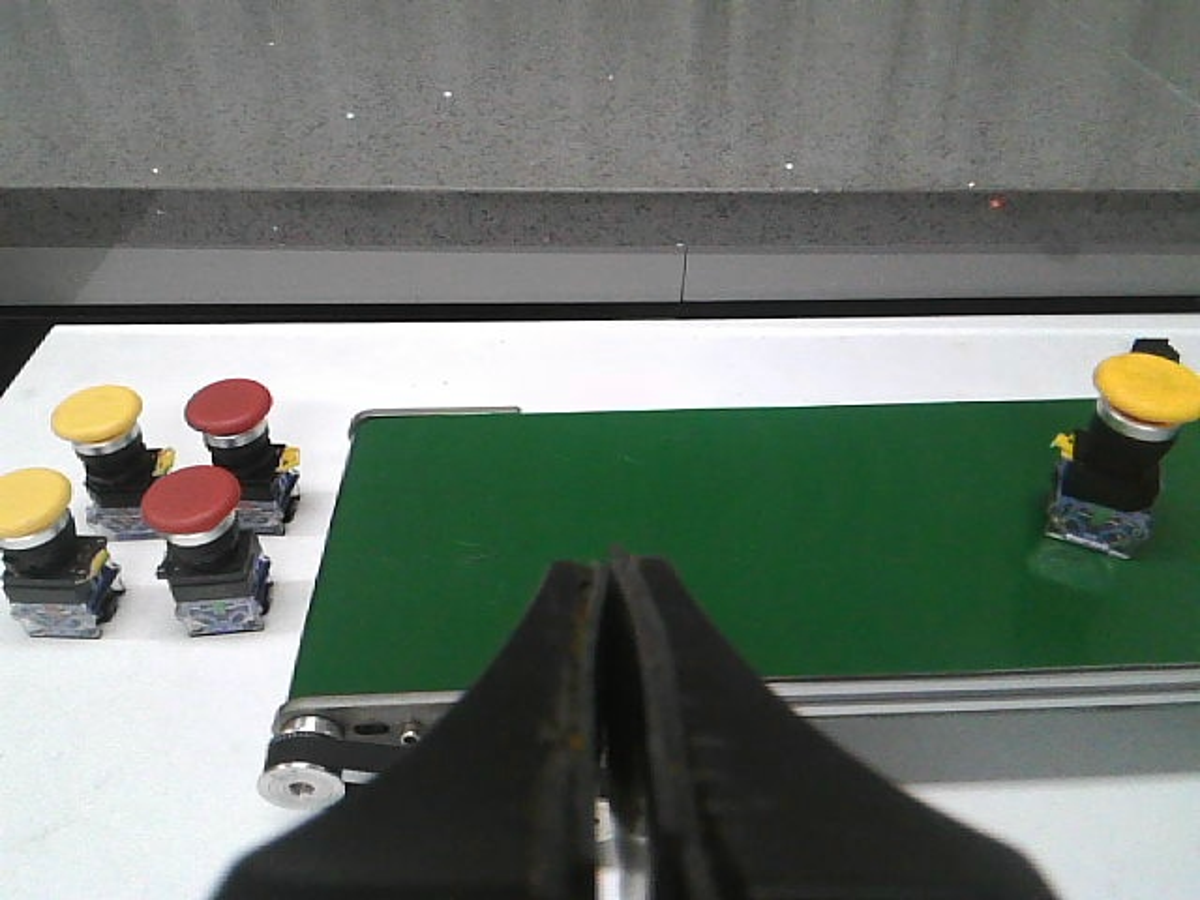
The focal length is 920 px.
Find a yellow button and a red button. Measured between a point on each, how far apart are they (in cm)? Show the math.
Yellow button: pixel (102, 413), depth ≈ 42.3 cm
Red button: pixel (227, 407), depth ≈ 42.7 cm
Gap in the image plane ≈ 5.5 cm
Depth gap = 42.7 - 42.3 = 0.4 cm
Straight-line distance = √(gap in the image plane² + depth gap²) = √(5.5² + 0.4²) = 5.5 cm
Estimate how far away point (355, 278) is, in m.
0.603
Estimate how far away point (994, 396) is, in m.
0.553
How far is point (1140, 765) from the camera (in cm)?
36.5
